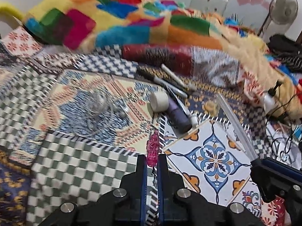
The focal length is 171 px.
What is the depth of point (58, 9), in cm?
49.8
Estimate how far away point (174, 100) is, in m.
0.341
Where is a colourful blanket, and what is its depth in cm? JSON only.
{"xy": [124, 16], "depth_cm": 57.4}
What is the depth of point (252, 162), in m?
0.140
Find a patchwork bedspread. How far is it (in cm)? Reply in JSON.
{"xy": [75, 168], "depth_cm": 22.8}
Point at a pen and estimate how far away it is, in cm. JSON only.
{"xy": [242, 133], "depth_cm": 15.5}
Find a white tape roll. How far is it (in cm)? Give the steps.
Pixel: (159, 101)
Opposite edges: (156, 91), (163, 112)
Apparent size = √((163 - 156)² + (112 - 91)²) = 22 px
Physical size ≈ 4.1 cm
Depth = focal length × physical size / apparent size = 171 × 4.1 / 22 = 31.9 cm
